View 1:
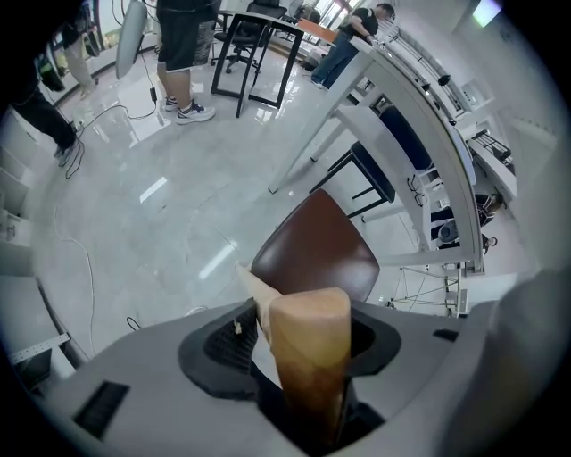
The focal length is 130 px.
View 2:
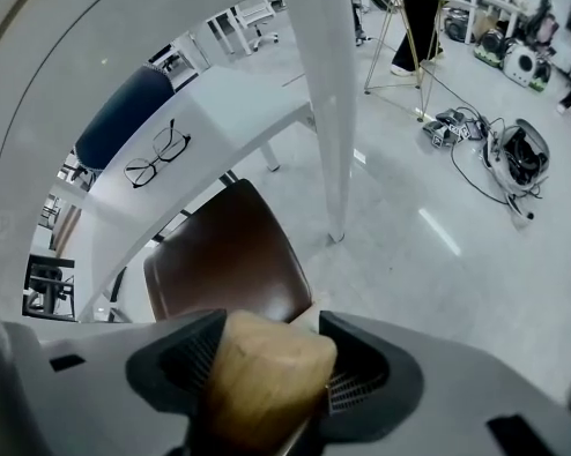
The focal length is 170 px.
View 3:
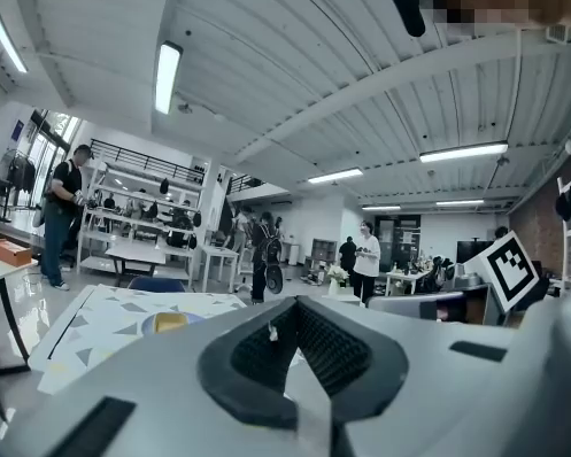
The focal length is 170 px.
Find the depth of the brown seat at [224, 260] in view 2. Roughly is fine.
348 mm.
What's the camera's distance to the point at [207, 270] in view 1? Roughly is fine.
595 mm.
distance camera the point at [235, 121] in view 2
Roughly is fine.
227 mm.
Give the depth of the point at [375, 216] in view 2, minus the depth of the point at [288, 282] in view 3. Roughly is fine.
-3853 mm.
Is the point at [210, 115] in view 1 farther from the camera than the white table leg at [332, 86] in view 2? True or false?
True.
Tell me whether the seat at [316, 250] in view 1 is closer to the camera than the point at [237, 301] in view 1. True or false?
True.
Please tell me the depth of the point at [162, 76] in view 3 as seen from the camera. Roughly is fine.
1127 mm.
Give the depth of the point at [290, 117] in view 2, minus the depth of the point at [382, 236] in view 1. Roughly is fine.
-995 mm.
